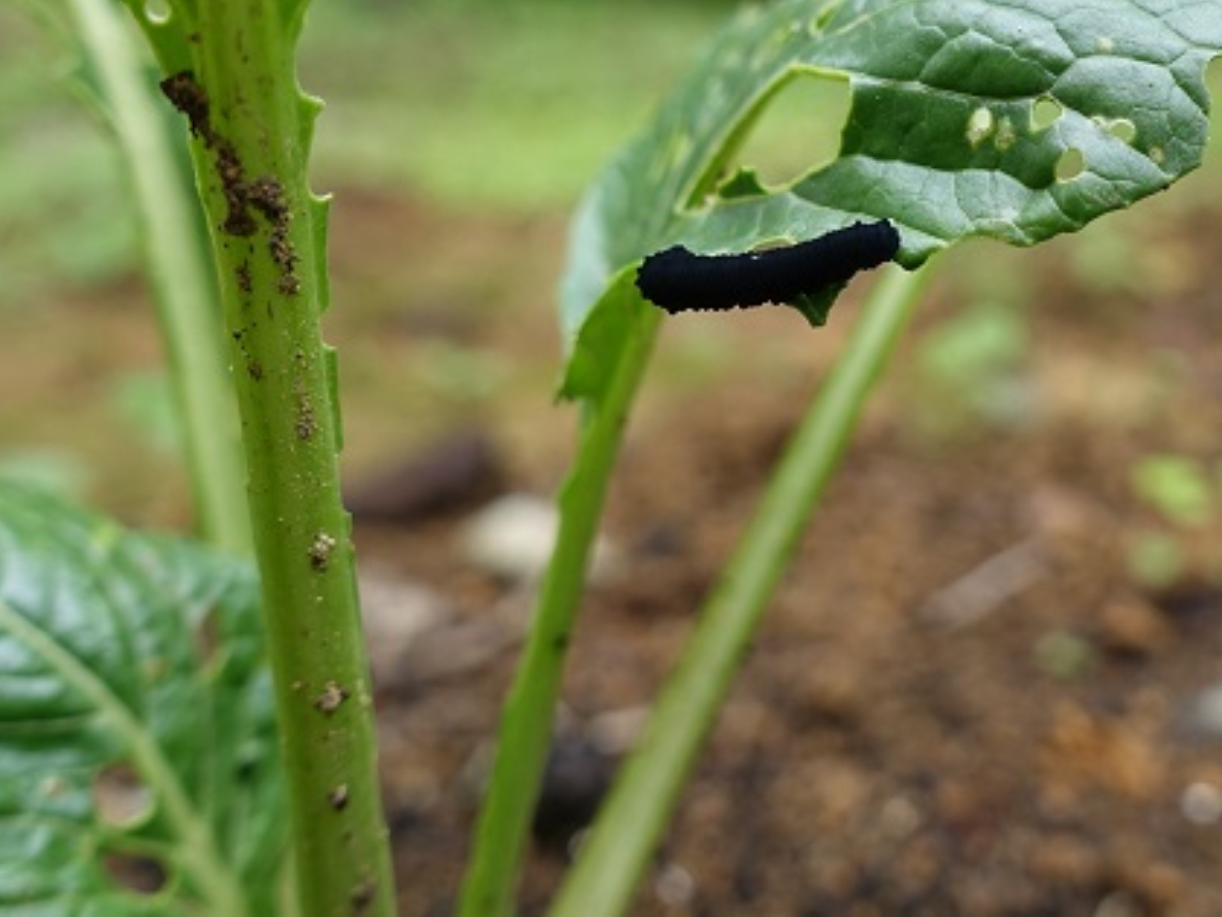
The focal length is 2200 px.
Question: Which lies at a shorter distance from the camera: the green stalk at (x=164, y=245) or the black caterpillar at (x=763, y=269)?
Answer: The black caterpillar is the nearer one.

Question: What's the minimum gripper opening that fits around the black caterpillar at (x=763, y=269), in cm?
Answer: It measures about 0.3cm.

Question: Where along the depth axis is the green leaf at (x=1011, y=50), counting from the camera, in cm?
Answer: 14.0cm or so.

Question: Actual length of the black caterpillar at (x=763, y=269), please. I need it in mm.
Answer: About 17mm, I think.

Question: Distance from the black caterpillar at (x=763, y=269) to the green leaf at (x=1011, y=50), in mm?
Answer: Straight line: 21mm.

